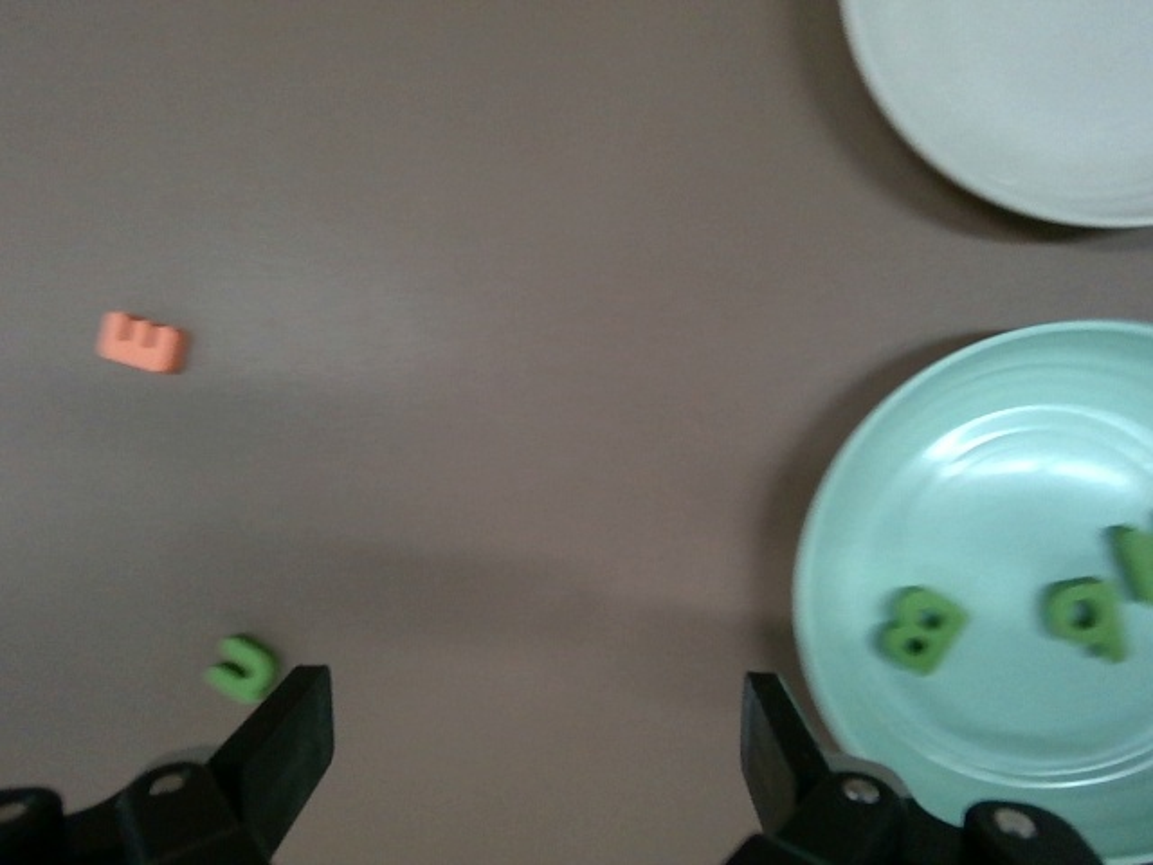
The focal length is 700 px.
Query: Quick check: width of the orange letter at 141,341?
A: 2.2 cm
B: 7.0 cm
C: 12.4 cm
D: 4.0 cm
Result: A
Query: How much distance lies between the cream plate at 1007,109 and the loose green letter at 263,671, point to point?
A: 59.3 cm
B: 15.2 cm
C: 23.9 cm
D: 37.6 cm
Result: D
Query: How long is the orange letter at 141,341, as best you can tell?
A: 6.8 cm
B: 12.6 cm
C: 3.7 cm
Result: C
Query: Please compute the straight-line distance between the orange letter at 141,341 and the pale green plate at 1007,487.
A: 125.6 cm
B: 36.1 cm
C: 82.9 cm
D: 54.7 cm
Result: B
